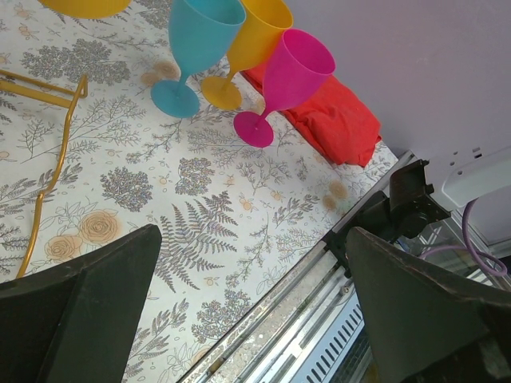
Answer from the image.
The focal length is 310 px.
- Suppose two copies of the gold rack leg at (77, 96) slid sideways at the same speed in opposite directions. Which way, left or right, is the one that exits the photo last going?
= right
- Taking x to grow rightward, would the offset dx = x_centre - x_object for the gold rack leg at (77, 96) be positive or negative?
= positive
